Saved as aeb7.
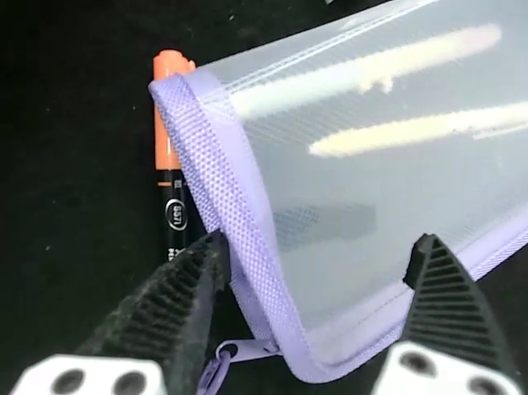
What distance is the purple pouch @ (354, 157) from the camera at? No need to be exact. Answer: 0.17 meters
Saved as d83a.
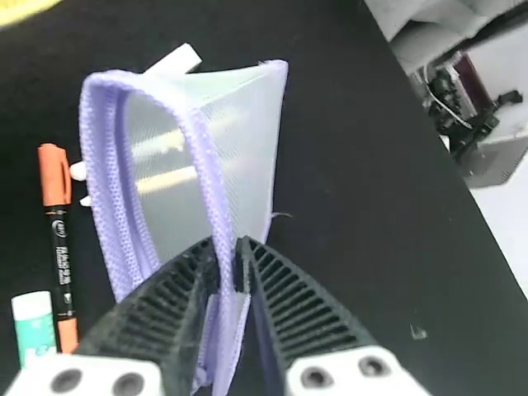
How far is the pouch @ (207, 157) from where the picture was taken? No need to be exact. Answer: 0.12 meters
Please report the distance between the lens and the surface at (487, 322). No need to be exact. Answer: 0.43 meters
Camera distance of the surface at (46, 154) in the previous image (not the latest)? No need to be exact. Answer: 0.13 meters
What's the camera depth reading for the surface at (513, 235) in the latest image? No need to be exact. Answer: 0.74 meters
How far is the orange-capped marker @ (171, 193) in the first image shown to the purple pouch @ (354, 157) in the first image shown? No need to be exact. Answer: 0.08 meters
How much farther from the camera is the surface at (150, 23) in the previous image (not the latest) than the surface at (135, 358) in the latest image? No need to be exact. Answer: 0.06 meters
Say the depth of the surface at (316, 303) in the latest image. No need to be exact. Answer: 0.10 meters
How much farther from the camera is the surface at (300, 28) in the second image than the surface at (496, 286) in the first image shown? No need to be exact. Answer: 0.17 meters
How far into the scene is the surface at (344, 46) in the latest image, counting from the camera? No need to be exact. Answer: 0.39 meters
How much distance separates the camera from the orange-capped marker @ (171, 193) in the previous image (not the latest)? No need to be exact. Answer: 0.14 meters
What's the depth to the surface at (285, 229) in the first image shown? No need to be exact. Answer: 0.16 meters
